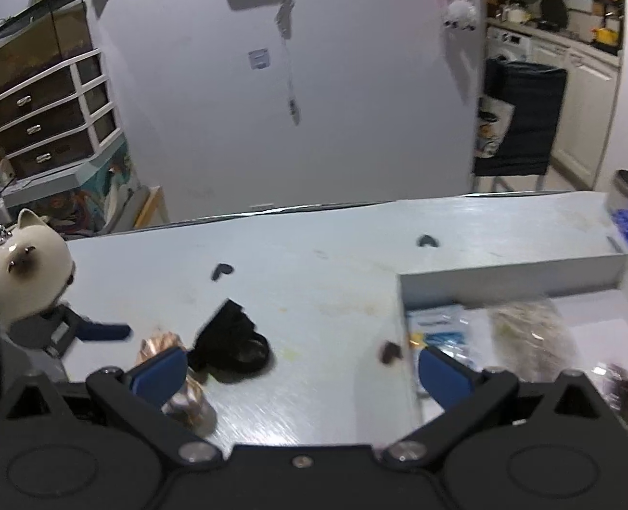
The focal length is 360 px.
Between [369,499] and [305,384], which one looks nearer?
[369,499]

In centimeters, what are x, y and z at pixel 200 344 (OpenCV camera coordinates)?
(-10.4, 8.2, 31.0)

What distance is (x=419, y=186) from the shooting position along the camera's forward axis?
47.81 inches

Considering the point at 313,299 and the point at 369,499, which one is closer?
the point at 369,499

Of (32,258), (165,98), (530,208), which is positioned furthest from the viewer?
(165,98)

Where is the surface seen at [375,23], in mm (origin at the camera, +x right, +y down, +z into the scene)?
(178, -662, 857)

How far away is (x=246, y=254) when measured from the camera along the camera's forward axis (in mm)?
460

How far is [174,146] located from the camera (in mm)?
1079

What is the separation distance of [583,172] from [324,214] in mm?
2111

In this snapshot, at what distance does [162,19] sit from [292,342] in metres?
0.984

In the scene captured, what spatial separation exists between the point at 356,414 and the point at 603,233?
1.547 ft

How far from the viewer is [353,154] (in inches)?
44.50

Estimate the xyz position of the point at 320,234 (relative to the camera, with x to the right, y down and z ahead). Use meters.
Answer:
(0.009, -0.027, 0.477)

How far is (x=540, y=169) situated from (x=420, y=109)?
65.1cm

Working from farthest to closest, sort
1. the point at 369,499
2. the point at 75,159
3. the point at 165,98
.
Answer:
the point at 165,98, the point at 75,159, the point at 369,499

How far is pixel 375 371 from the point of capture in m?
0.317

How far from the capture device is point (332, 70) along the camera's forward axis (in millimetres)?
952

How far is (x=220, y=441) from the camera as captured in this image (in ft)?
0.895

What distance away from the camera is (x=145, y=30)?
81.6 cm

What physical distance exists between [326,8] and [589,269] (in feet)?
2.983

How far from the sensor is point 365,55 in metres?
0.921

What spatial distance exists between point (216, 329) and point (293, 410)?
101mm

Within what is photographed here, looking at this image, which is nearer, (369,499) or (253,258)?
(369,499)
